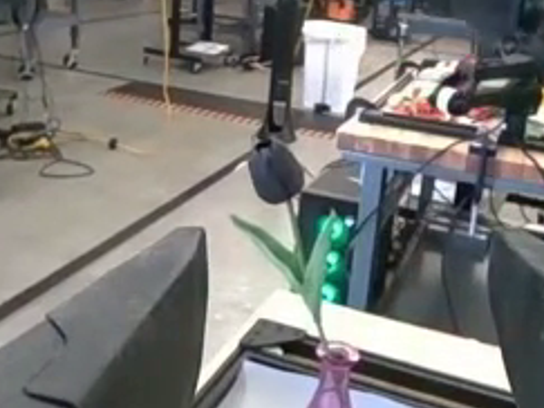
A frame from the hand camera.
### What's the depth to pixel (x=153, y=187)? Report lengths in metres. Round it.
Roughly 3.64 m

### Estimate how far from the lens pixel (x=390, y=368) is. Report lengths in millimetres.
Roughly 799 mm

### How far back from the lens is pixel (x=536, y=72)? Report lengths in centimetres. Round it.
Roughly 168 cm

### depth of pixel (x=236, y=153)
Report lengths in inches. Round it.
Roughly 165 in

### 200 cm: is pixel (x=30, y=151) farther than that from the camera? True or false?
True

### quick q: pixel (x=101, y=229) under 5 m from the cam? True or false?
True

